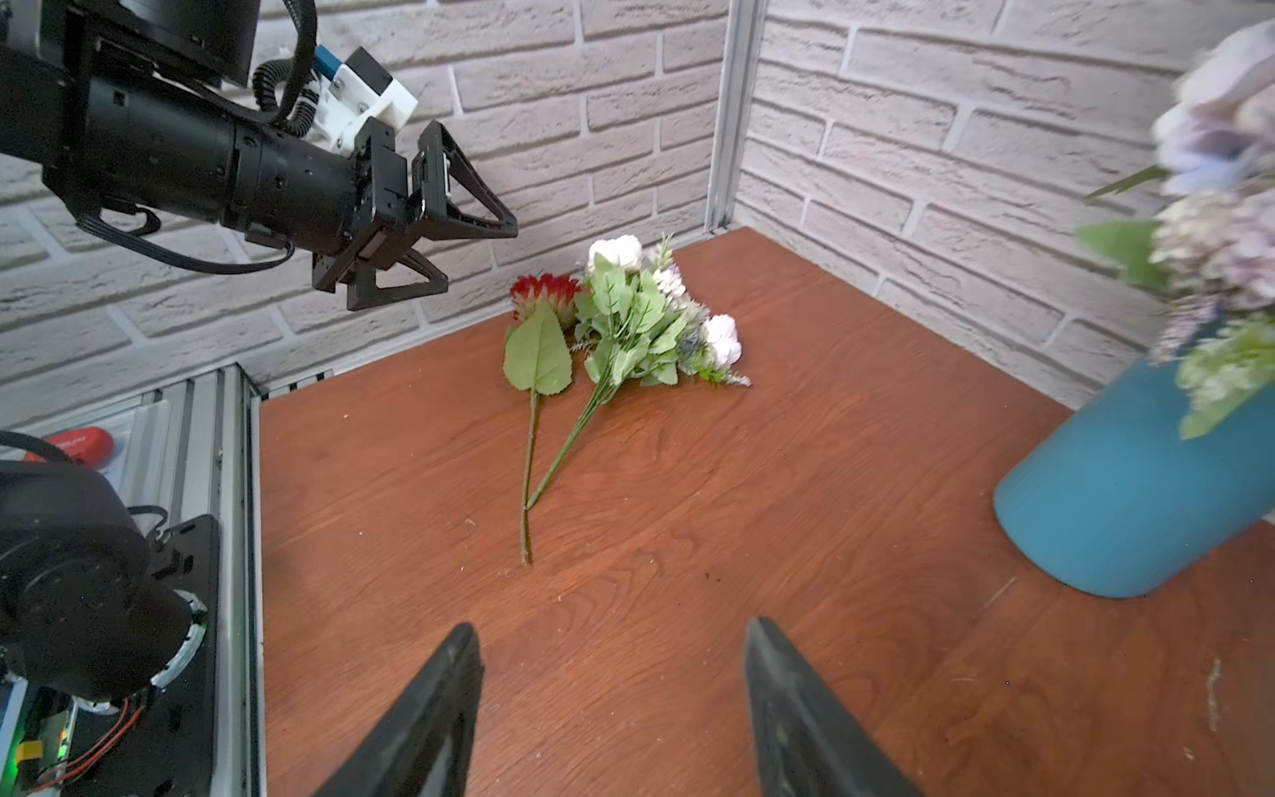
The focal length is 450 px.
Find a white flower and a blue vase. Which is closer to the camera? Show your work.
White flower: at (719, 327), depth: about 46.8 cm
Blue vase: at (1117, 505), depth: about 27.8 cm
Comparison: 27.8 < 46.8
Closer: blue vase
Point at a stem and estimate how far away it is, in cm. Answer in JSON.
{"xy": [533, 388], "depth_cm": 45.7}
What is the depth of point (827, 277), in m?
0.617
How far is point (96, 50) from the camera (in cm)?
18.7
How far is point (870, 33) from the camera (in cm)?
50.6
